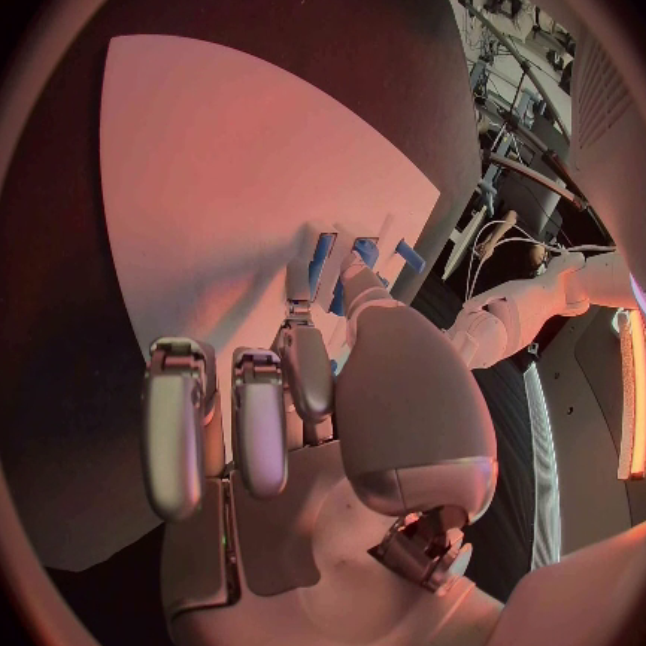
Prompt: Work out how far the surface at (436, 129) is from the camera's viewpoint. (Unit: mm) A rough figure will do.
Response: 166

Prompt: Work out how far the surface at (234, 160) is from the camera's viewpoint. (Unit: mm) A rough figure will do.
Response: 75

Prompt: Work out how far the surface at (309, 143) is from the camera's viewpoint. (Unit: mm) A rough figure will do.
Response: 95

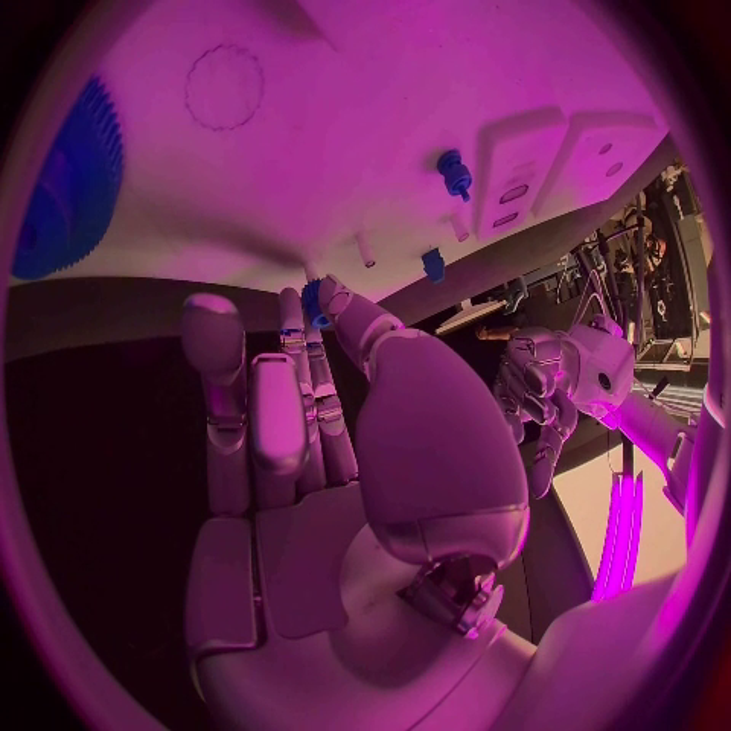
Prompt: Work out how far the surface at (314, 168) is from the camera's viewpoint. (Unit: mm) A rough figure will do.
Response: 68

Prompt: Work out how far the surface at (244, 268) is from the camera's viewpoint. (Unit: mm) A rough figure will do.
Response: 107

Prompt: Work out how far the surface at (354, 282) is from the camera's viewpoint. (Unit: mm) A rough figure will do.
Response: 191

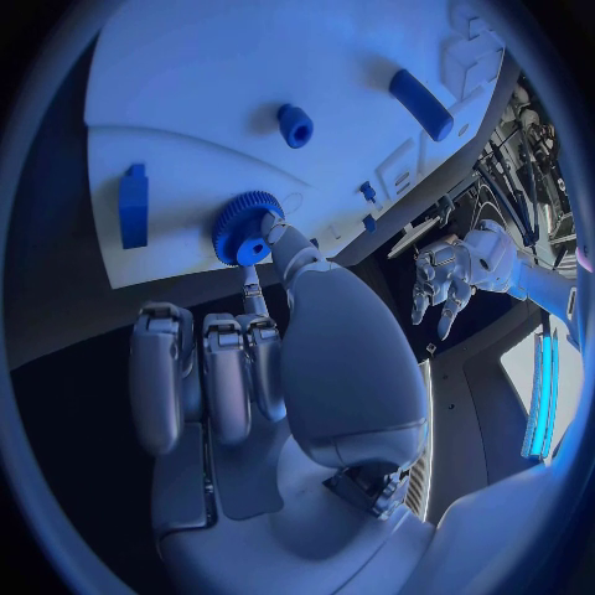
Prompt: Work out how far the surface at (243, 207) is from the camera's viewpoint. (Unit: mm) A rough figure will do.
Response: 100

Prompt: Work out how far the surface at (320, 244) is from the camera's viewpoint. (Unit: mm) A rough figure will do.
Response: 266

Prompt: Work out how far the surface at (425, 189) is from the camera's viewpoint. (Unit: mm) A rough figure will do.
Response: 279

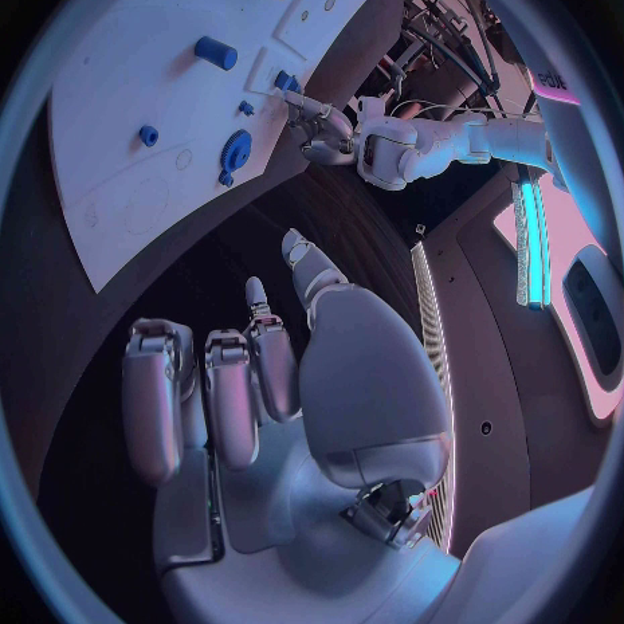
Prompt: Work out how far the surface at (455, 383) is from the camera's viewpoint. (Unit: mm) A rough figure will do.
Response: 1210

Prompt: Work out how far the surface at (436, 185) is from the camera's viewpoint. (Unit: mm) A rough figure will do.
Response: 2200

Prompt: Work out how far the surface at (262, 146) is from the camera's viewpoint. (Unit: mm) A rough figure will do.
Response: 295

